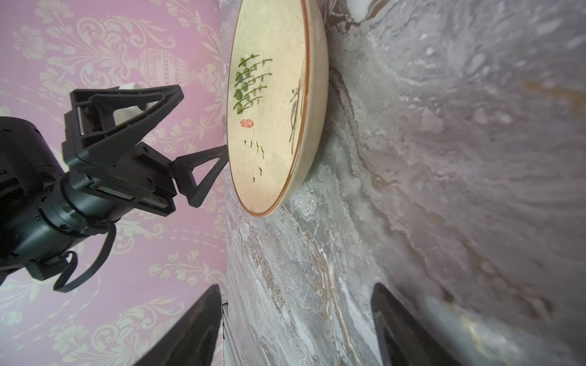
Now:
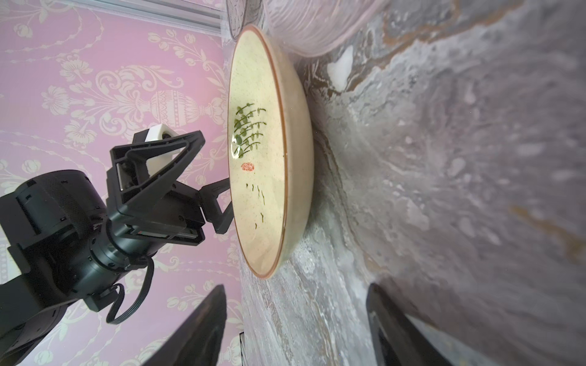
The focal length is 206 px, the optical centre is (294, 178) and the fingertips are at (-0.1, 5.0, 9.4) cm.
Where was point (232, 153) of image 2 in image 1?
[231, 109]
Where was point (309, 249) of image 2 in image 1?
[311, 191]
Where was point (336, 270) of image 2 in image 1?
[340, 202]
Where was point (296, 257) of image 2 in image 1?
[296, 204]
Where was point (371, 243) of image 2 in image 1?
[381, 163]
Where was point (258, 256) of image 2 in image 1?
[256, 201]
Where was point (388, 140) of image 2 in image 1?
[409, 57]
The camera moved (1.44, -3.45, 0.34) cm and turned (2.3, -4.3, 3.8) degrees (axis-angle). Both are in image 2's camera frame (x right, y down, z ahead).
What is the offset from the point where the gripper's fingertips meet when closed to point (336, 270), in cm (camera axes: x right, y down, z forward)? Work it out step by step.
In image 1: (340, 202)
Lens distortion: small
Corrected for the turn = (340, 202) rotated by (-2.3, 4.3, -3.8) degrees = (359, 207)
Parallax in y = 207 - 270 = -63 px
Pixels from centre = 207 - 178 = 29 px
Depth = (focal length * move down - pixels from centre * move ahead) / parallax = (206 * (-3.45) - 29 * 0.34) / (-63) = (-710.7 - 9.86) / (-63) = -720.56 / (-63) = 11.4 cm
Right of the camera ≈ 2.3 cm
Down from the camera ≈ 4.8 cm
Offset = (right, down, depth) - fingertips = (2.3, 4.8, 11.4) - (-0.1, 5.0, 9.4) = (2.4, -0.2, 2.0) cm
Would the fingertips close on that exact spot? no
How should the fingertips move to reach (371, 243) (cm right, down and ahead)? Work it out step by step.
In image 1: (381, 163)
Lens distortion: small
Corrected for the turn = (381, 163) rotated by (-2.3, 4.3, -3.8) degrees = (399, 164)
Parallax in y = 164 - 243 = -79 px
Pixels from centre = 164 - 178 = -14 px
Depth = (focal length * move down - pixels from centre * move ahead) / parallax = (206 * (-3.45) - (-14) * 0.34) / (-79) = (-710.7 - (-4.76)) / (-79) = -705.94 / (-79) = 8.9 cm
Right of the camera = (x - centre x) * depth / focal length = (371 - 294) * 8.9 / 206 = 3.3 cm
Down from the camera = (y - centre y) * depth / focal length = (243 - 178) * 8.9 / 206 = 2.8 cm
Offset = (right, down, depth) - fingertips = (3.3, 2.8, 8.9) - (-0.1, 5.0, 9.4) = (3.4, -2.2, -0.5) cm
Would the fingertips close on that exact spot? no
